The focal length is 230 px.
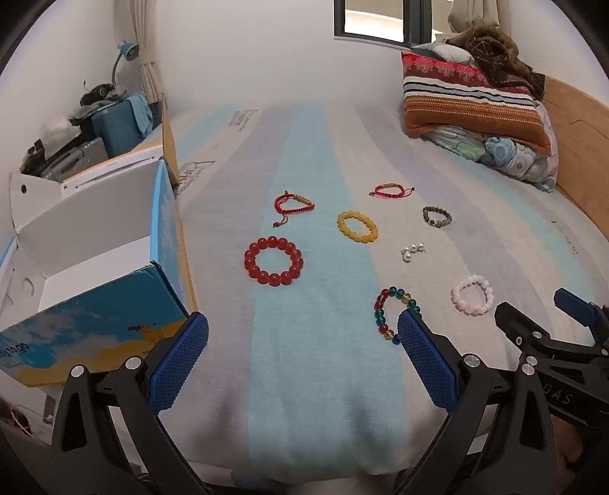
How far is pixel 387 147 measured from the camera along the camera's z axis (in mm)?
686

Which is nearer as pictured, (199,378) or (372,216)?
(199,378)

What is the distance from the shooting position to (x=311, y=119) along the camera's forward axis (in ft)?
2.873

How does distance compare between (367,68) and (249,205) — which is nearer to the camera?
(249,205)

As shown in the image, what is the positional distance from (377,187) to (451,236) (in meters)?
0.175

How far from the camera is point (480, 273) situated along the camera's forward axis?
271 mm

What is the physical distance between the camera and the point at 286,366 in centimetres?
19.7

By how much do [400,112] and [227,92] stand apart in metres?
0.943

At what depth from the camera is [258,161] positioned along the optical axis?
1.827ft

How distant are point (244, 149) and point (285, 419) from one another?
2.218ft

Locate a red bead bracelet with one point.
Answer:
[273,261]

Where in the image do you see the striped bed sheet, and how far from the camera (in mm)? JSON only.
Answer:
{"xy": [305, 160], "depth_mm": 558}

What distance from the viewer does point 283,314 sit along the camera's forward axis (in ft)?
0.780

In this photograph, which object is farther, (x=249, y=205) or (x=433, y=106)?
(x=433, y=106)

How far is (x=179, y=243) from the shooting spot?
25.8 cm

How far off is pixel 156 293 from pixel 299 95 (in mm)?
1244

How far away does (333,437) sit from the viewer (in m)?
0.149

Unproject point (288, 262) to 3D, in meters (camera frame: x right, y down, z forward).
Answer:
(-0.018, 0.015, 0.289)

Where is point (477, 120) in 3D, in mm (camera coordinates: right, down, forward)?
(658, -491, 593)
